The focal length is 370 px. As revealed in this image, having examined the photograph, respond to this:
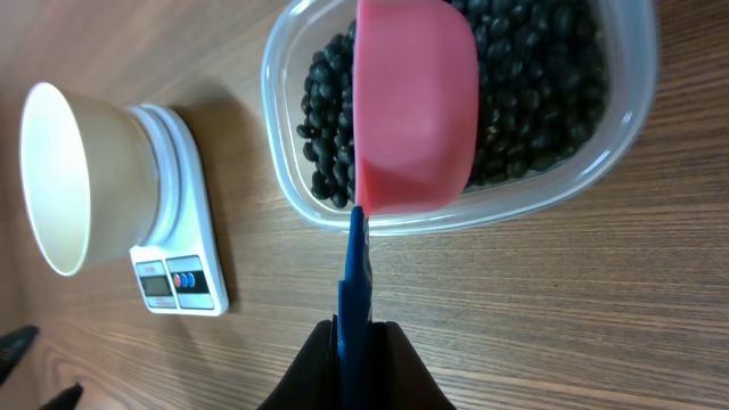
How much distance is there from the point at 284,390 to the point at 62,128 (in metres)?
0.42

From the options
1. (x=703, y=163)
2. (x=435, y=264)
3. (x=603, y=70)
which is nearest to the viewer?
(x=603, y=70)

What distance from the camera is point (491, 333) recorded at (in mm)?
214

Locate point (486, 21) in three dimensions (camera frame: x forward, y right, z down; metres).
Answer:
(0.159, 0.055, -0.080)

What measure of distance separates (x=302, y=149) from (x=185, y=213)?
0.20 meters

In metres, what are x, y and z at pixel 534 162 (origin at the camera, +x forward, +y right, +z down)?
(0.146, 0.069, -0.017)

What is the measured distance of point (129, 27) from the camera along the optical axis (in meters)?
0.42

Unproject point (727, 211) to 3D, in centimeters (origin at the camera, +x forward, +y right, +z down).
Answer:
(15.1, 15.1, 0.3)

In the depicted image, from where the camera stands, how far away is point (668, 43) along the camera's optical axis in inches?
6.14

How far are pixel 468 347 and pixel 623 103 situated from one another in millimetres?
164

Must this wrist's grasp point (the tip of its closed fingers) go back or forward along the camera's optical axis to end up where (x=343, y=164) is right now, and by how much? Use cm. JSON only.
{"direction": "forward", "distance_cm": 8.9}

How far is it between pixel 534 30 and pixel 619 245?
107 mm

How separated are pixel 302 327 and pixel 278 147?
172 mm

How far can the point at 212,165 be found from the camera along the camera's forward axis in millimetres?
355

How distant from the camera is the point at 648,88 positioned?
10.7 centimetres

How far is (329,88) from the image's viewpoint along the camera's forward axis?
0.19 meters

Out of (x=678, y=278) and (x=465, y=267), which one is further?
(x=465, y=267)

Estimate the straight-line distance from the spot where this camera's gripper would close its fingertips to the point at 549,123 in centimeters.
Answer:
11.1

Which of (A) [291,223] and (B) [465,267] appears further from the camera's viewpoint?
(A) [291,223]

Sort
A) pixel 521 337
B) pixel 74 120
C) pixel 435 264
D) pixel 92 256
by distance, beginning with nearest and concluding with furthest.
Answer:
1. pixel 521 337
2. pixel 435 264
3. pixel 74 120
4. pixel 92 256

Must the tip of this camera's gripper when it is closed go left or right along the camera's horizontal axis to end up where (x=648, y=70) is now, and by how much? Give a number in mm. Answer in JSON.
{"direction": "right", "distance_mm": 84}

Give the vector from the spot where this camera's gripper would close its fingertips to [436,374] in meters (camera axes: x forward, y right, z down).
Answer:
(0.143, 0.049, 0.075)

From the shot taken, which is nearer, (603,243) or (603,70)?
(603,70)

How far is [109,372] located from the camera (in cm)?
57.1

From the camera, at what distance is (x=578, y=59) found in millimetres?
136

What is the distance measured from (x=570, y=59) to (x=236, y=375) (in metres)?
0.38

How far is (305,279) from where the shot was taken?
29.7 cm
